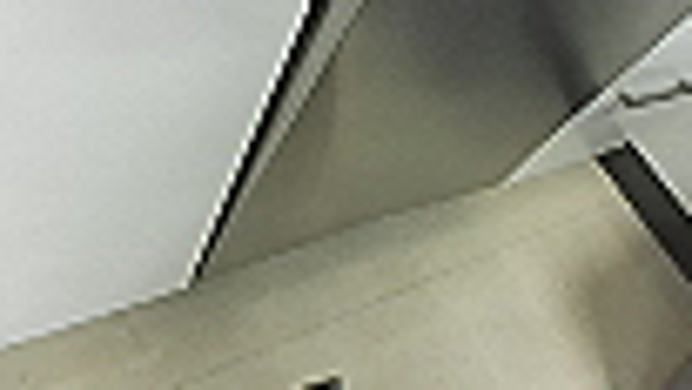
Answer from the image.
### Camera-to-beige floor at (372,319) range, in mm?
Approximately 1044 mm.

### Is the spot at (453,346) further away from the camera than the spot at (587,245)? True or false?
false

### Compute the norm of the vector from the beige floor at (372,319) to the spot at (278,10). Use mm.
Somewhere around 691 mm.

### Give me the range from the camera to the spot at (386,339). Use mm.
1032 mm, roughly.

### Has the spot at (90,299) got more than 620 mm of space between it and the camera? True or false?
true

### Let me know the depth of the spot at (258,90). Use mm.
538 mm or so.

